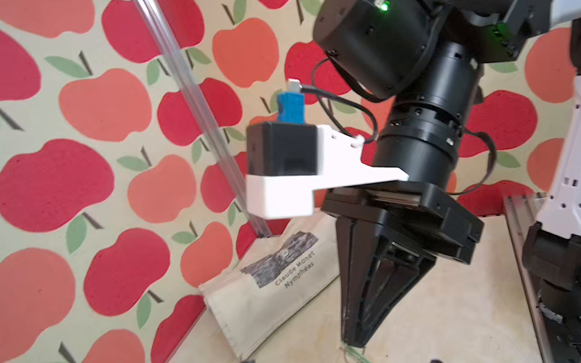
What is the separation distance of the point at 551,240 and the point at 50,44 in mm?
908

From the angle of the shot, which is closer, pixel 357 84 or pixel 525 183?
pixel 357 84

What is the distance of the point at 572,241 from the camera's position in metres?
0.324

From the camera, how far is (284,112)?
158 mm

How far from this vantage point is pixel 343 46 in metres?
0.183

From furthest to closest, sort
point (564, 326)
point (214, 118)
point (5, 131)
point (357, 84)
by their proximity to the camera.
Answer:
point (214, 118) > point (5, 131) > point (564, 326) > point (357, 84)

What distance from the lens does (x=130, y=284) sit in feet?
2.324

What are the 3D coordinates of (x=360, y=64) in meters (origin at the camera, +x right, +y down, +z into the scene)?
(0.045, -0.067, 0.187)

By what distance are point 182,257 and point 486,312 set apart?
69.5 centimetres

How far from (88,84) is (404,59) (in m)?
0.726

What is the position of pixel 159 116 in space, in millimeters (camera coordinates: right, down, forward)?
(-314, -148, 834)

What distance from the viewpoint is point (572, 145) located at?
1.064 feet

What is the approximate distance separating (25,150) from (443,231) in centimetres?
70.7

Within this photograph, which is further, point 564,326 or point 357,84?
point 564,326

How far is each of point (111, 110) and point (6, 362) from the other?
18.04 inches

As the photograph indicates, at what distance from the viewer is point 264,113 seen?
849mm

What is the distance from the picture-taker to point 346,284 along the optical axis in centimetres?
19.7

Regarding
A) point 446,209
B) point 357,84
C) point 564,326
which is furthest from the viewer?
point 564,326

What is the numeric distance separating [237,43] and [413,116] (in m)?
0.681

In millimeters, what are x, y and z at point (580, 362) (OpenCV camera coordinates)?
(381, 223, 330)

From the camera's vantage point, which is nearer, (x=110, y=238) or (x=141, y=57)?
(x=110, y=238)

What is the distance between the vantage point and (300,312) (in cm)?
64.0

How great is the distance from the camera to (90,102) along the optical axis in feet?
2.341
